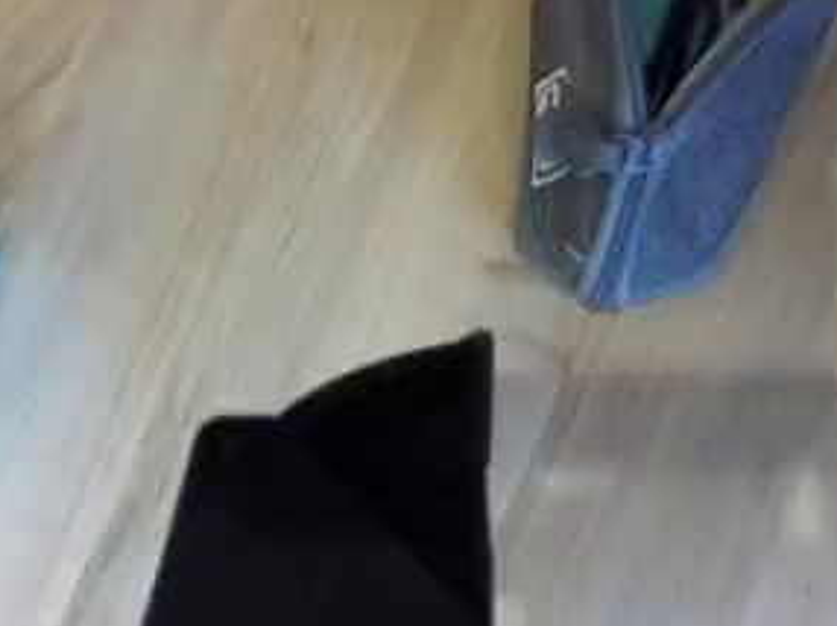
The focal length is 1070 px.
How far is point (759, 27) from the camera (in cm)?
30.6
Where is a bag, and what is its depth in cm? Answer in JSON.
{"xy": [697, 77], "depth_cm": 30.7}
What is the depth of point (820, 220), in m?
0.392
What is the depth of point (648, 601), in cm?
38.1
